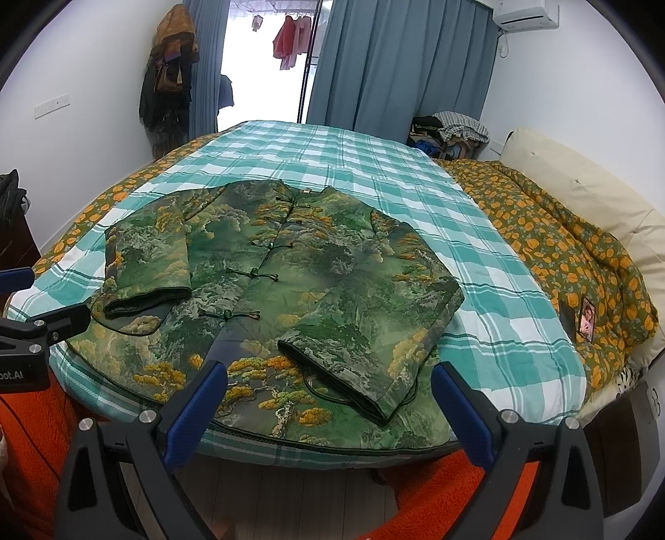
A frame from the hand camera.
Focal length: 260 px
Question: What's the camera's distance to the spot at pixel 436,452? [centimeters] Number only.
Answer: 21.8

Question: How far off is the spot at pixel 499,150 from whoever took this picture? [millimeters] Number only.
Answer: 1582

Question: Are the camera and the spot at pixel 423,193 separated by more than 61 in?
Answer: no

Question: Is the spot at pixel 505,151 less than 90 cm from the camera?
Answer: no

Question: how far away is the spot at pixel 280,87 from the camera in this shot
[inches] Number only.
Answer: 85.1

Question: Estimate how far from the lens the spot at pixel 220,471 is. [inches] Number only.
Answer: 20.1

